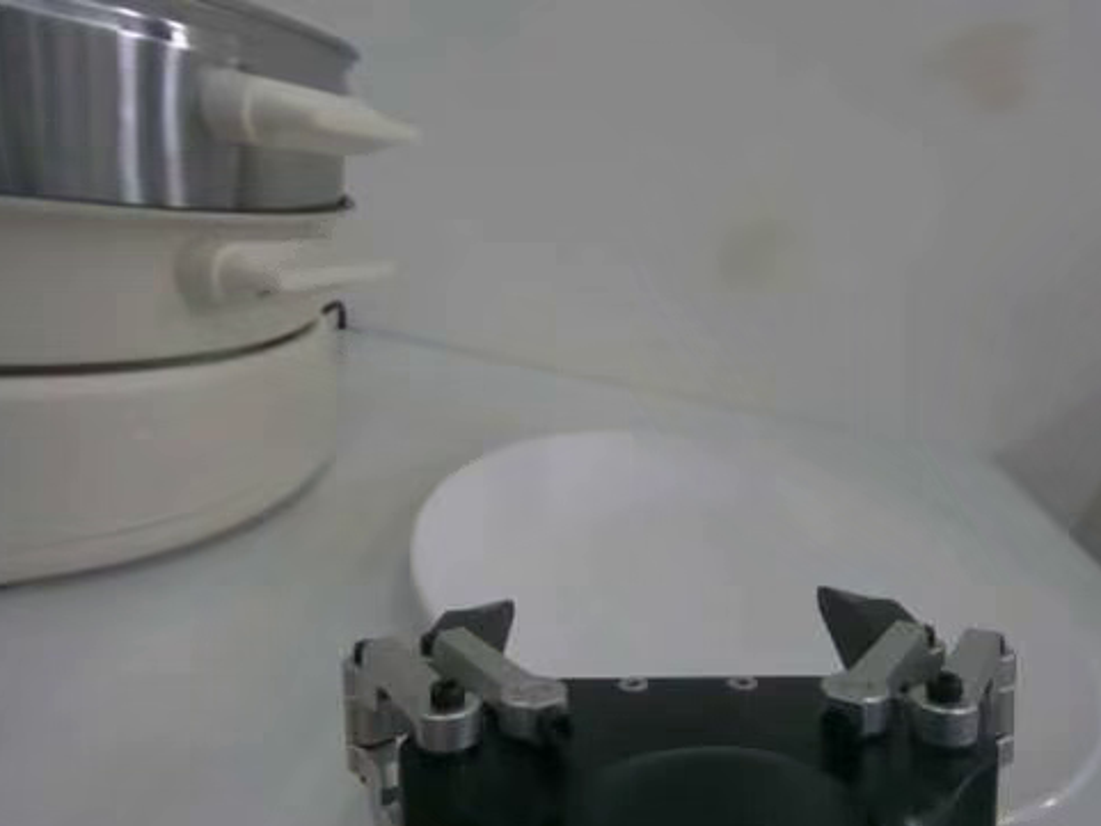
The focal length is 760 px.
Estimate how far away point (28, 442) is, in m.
0.267
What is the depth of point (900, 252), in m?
0.641
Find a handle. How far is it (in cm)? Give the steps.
Pixel: (259, 113)
Edges: (202, 99), (401, 143)
Apparent span = √((401 − 202)² + (143 − 99)²) = 204 px
Physical span ≈ 7.7 cm
Distance = focal length × physical span / apparent span = 760 × 7.7 / 204 = 28.7 cm
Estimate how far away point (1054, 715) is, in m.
0.302
